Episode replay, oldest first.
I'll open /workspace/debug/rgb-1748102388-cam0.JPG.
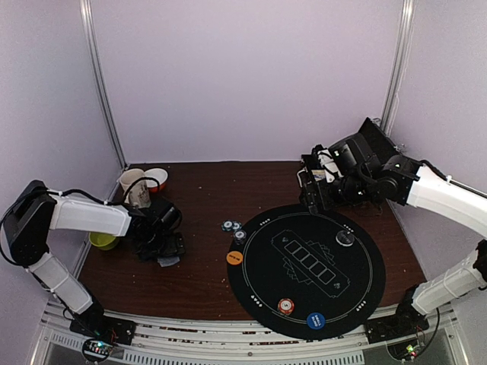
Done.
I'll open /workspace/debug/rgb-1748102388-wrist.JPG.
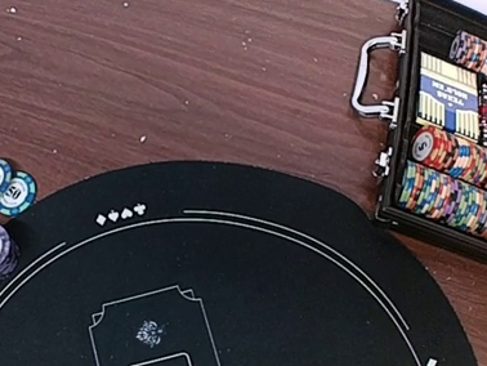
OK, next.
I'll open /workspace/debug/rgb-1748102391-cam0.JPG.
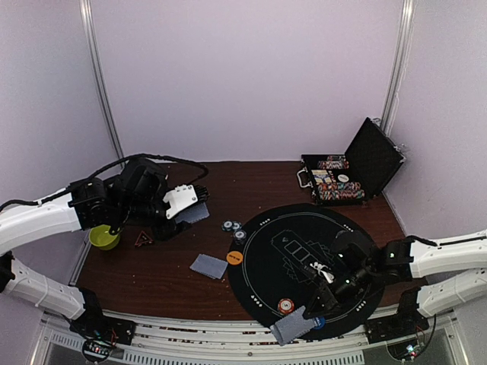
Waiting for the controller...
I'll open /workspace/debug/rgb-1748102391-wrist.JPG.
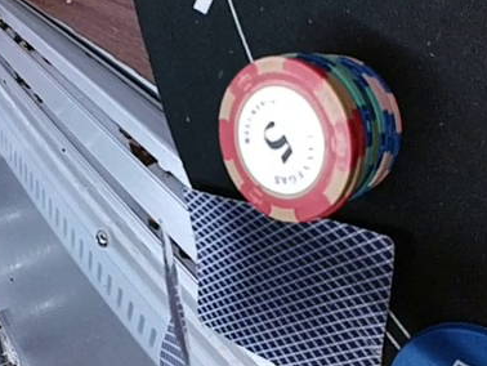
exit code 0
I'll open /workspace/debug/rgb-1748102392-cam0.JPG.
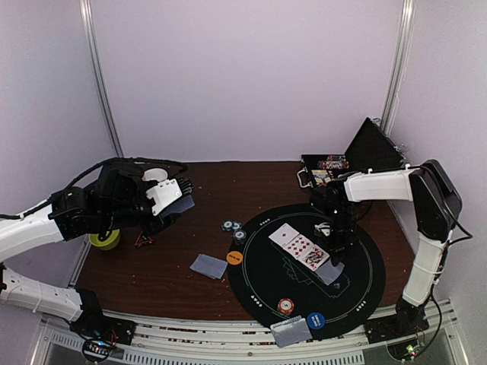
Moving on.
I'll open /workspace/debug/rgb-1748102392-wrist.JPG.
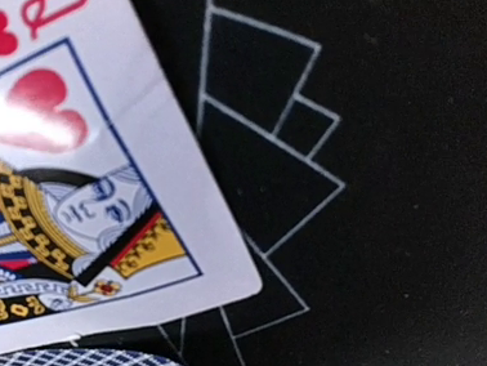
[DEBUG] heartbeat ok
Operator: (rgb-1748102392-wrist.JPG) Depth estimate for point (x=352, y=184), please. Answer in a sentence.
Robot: The range from the camera to point (x=352, y=184) is 6.2cm.
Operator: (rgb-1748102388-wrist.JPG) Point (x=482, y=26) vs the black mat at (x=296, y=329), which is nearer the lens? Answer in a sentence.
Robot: Between the black mat at (x=296, y=329) and point (x=482, y=26), the nearer to the camera turns out to be the black mat at (x=296, y=329).
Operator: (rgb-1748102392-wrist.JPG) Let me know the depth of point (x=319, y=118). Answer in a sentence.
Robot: The range from the camera to point (x=319, y=118) is 5.6cm.
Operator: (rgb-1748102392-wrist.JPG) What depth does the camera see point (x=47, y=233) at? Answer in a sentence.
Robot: The picture puts point (x=47, y=233) at a depth of 6.1cm.
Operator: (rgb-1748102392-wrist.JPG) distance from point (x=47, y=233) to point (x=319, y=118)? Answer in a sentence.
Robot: The 3D distance between point (x=47, y=233) and point (x=319, y=118) comes to 4.3cm.
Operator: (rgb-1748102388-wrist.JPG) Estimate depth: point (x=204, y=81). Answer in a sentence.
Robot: The range from the camera to point (x=204, y=81) is 40.2cm.
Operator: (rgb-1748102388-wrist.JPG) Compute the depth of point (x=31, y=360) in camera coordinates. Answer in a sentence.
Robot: Point (x=31, y=360) lies at roughly 28.1cm from the camera.
